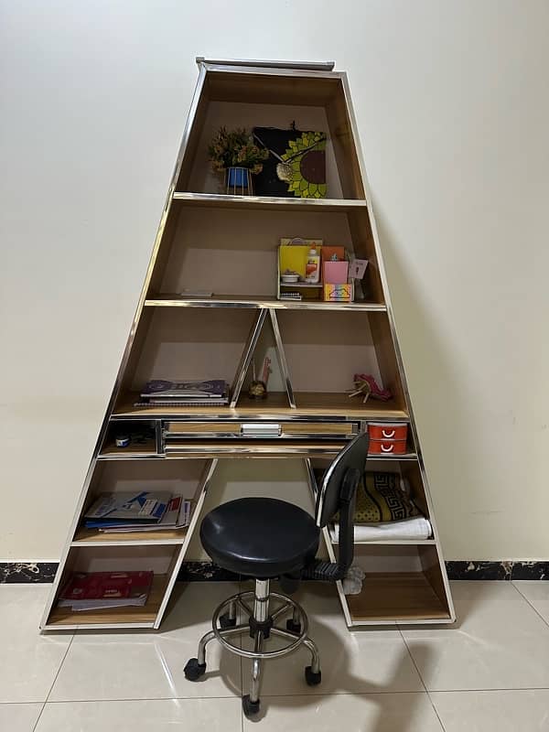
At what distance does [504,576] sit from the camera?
243 centimetres

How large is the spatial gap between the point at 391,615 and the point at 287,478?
669 millimetres

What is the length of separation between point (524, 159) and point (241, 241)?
46.3 inches

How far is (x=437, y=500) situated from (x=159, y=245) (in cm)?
160

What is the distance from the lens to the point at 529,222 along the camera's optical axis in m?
2.16

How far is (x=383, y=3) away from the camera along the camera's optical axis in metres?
1.98

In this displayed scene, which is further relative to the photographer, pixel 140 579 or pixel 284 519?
pixel 140 579

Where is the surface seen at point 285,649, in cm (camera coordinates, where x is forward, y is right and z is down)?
(165, 4, 88)

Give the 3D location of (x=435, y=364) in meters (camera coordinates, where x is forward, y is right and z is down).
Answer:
(2.23, 0.68, -0.01)

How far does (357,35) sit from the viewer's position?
2.00 m

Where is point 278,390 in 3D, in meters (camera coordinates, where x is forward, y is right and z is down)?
(2.23, 0.02, 0.10)

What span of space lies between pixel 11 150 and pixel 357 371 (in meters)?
1.59

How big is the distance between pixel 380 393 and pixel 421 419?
0.95 feet

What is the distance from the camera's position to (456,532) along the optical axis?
2.39 metres

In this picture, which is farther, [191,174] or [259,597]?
[191,174]

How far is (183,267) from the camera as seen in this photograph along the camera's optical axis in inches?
83.7

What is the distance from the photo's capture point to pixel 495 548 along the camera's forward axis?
2.42 meters

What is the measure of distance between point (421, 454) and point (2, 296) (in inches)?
67.9

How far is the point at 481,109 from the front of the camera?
2070 mm

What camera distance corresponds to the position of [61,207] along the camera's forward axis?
2041mm
